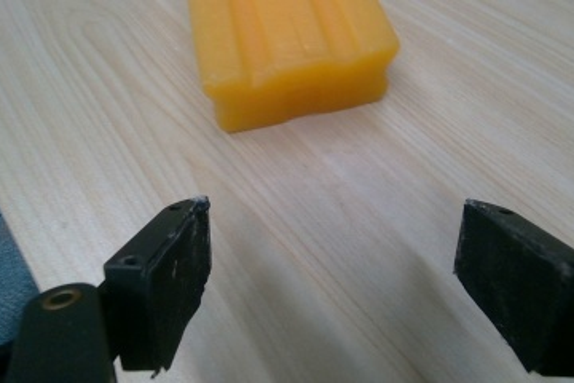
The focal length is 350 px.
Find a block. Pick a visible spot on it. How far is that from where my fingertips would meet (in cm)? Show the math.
Where the fingertips would meet: at (326, 211), depth ≈ 11.2 cm
Block: at (294, 55), depth ≈ 12.2 cm
Ahead = object depth - fingertip depth = 12.2 - 11.2 = 1.0 cm
Right of the fingertips ≈ -1.1 cm
Down from the fingertips ≈ -5.5 cm
Total distance = √(ahead² + right² + down²) = √(1.0² + (-1.1)² + (-5.5)²) = 5.7 cm
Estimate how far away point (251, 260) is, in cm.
12.4
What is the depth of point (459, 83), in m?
0.15
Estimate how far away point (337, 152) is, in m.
0.14
